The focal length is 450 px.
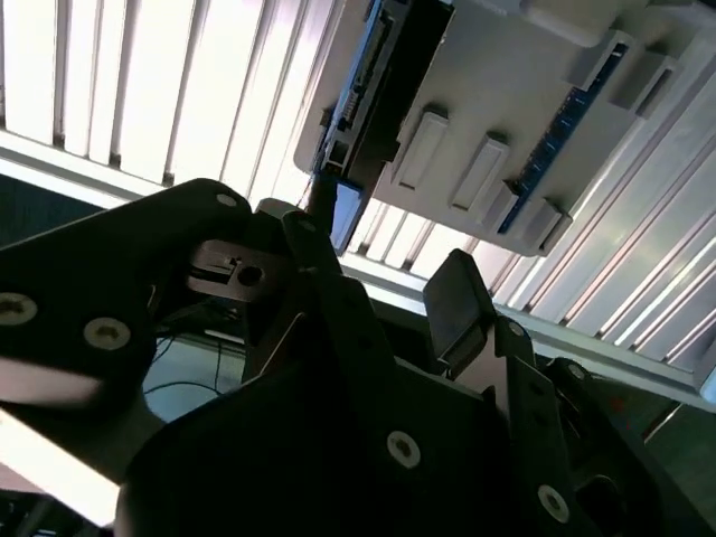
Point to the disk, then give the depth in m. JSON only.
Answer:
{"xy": [369, 91], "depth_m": 0.152}

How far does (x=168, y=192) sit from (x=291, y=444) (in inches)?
2.53

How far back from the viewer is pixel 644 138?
309 millimetres

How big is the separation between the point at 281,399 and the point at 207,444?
0.01 metres

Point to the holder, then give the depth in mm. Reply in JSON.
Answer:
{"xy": [502, 100], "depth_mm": 291}

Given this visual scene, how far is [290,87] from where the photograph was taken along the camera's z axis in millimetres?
298

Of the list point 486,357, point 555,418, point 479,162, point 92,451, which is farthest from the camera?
point 479,162

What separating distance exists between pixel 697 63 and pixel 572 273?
0.17 m

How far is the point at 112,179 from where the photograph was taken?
1.097ft

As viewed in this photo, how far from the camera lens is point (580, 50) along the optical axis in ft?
0.91

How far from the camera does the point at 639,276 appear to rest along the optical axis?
0.37 meters

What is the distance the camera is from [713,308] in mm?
387

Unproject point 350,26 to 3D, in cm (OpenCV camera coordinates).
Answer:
(-0.4, -14.7, 27.1)

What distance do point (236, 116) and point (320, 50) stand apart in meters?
0.07

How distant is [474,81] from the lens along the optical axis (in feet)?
0.93

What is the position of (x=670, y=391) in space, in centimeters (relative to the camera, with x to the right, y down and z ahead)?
(31.8, 12.8, 44.4)

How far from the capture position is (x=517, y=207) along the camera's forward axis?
0.30 meters

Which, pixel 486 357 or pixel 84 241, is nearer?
pixel 84 241

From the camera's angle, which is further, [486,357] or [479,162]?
[479,162]
